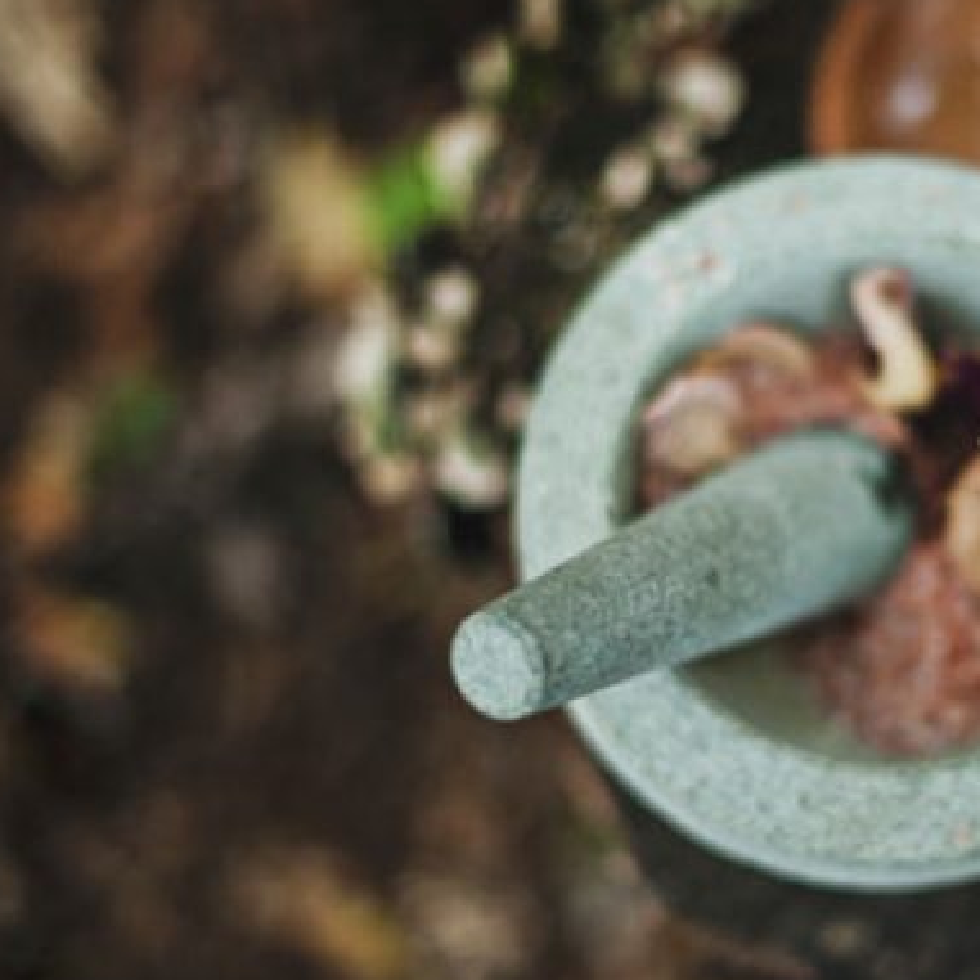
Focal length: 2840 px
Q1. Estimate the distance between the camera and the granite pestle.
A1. The granite pestle sits about 49.3 cm away.

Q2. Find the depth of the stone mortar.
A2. About 55.8 cm.

